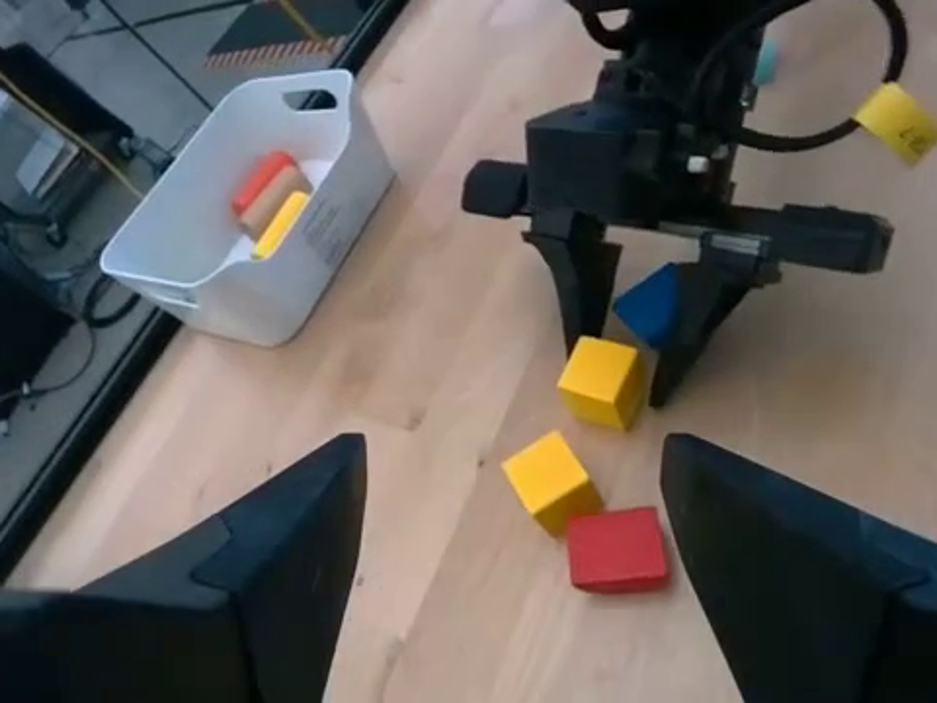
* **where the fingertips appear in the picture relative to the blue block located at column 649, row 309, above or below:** below
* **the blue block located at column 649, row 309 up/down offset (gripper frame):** down 28 millimeters
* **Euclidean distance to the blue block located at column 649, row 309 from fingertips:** 222 millimeters
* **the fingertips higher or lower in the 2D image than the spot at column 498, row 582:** higher
